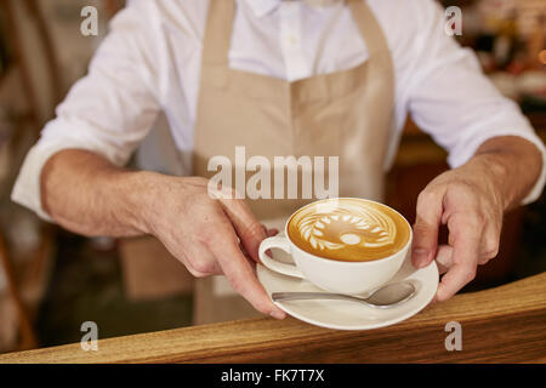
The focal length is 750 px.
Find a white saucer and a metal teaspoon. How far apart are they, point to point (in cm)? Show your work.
White saucer: at (353, 308), depth ≈ 65.0 cm
Metal teaspoon: at (373, 300), depth ≈ 65.5 cm
Difference across the image ≈ 1.9 cm
Depth difference = 65.5 − 65.0 = 0.5 cm
Total distance = √(difference across the image² + depth difference²) = √(1.9² + 0.5²) = 2.0 cm
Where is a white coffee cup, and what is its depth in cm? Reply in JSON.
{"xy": [334, 267], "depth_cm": 63.0}
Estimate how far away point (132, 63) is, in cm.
94.7
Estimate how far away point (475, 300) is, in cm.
68.0
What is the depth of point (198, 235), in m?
0.687
